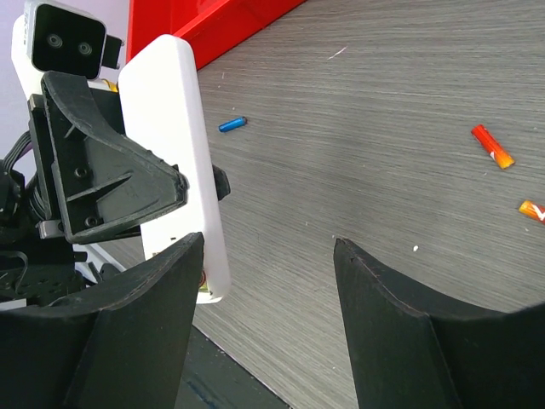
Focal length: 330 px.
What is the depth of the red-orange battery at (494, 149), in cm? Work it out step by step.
Physical size ≈ 4.1 cm
Edge pixels: (475, 128), (508, 165)
Size in the image = √((508 − 475)² + (165 − 128)²) = 50 px
Distance from the camera = focal length × physical size / size in the image = 330 × 4.1 / 50 = 27.1 cm
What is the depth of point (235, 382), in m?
0.366
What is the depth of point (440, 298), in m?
0.081
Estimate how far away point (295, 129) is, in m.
0.395
